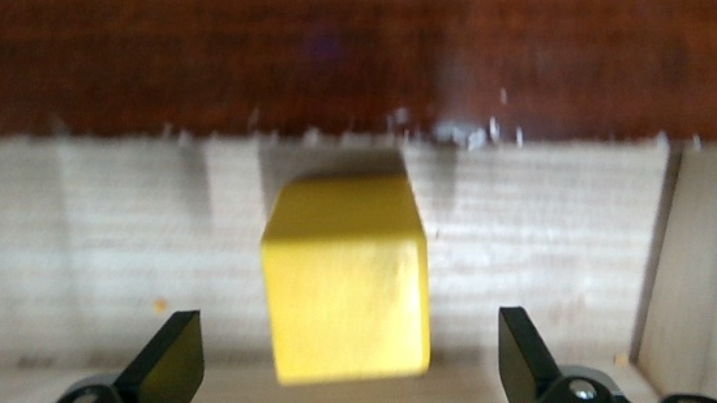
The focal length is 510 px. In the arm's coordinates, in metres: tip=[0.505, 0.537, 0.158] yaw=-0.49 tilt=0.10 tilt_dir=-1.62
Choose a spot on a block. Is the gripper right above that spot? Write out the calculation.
Block: at (346, 275)
Where the gripper would land: (350, 317)
Offset right in the picture: about -0.001 m
Offset up in the picture: about 0.021 m
Picture right, in the arm's axes = (cos(yaw), sin(yaw)) = (cos(-0.49), sin(-0.49)) = (0.882, -0.471)
Picture up, in the arm's axes = (-sin(yaw), cos(yaw)) = (0.471, 0.882)
Move = offset right * picture right + offset up * picture up = -0.001 * (0.882, -0.471) + 0.021 * (0.471, 0.882) = (0.009, 0.019) m
Target = tip + move = (0.505, 0.537) + (0.009, 0.019) = (0.514, 0.556) m
Length of the move = sqrt(0.009^2 + 0.019^2) = 0.021 m
Lined up (within 0.02 m)? 0.021 >= 0.02, so no
